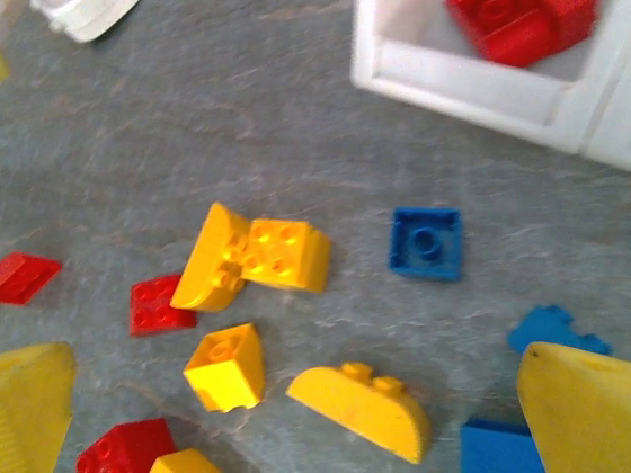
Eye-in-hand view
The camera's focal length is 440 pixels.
If a robot asked for the item further right, in the camera's view, chose wrongly, which did it take, the small yellow brick at x=224, y=366 or the yellow curved brick at x=360, y=405?

the small yellow brick

If the camera image were mistakenly flipped horizontally, would the blue square brick at x=425, y=242 appear to the left or right of the gripper?

left

Using screen coordinates where y increases downward, is the dy needed to move a cursor from the blue square brick at x=425, y=242 to the yellow curved brick at x=360, y=405 negative or positive?

positive

Which of the small yellow brick at x=224, y=366 or the blue square brick at x=425, y=242 would a right-to-left scan of the image pass over second?

the small yellow brick

